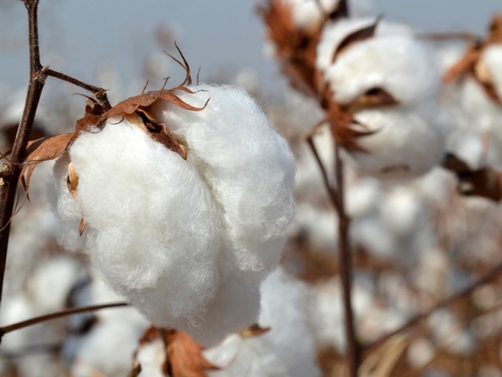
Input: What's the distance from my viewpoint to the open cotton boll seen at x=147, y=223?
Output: roughly 15.0 in
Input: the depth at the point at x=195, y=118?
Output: roughly 15.5 in
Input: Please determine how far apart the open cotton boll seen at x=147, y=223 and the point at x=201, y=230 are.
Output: roughly 0.7 in
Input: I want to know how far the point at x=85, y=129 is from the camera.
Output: roughly 15.6 in
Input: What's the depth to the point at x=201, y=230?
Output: roughly 15.2 in
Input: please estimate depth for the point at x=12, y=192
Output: roughly 15.5 in
